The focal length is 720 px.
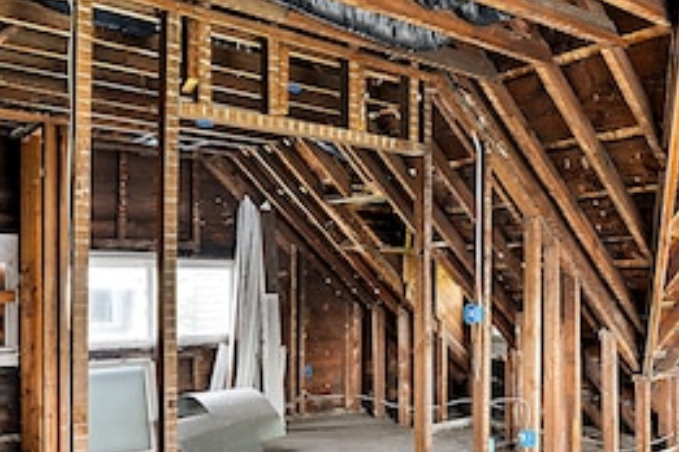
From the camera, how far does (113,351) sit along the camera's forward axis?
263 inches

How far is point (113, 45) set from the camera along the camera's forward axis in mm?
4334

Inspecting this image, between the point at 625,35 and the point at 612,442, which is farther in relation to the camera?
the point at 612,442

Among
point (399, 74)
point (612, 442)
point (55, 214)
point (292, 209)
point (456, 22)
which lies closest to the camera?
point (456, 22)

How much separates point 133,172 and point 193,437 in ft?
8.23

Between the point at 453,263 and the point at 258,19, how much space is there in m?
2.39

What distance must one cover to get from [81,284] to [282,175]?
144 inches

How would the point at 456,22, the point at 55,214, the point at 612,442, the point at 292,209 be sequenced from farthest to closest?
the point at 292,209
the point at 55,214
the point at 612,442
the point at 456,22

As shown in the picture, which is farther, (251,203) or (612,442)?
(251,203)

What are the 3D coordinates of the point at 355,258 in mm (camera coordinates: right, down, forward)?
(206, 333, 7063)

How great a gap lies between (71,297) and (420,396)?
1.75 metres

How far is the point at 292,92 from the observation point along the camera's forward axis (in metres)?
4.15

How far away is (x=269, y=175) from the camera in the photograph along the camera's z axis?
6.98 meters

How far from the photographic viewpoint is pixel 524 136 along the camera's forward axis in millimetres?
4113

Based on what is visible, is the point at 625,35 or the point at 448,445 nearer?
the point at 625,35

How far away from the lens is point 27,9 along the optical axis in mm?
3476

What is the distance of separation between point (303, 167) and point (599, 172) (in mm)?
2751

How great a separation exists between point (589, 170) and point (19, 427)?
4.81m

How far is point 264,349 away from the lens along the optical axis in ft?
23.4

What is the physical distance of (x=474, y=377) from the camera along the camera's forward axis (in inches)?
165

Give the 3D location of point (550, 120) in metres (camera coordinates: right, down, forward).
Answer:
(1.20, -0.59, 3.98)

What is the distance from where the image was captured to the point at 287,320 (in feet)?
25.9

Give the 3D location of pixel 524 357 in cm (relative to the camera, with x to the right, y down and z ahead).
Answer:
(120, 86, 448)
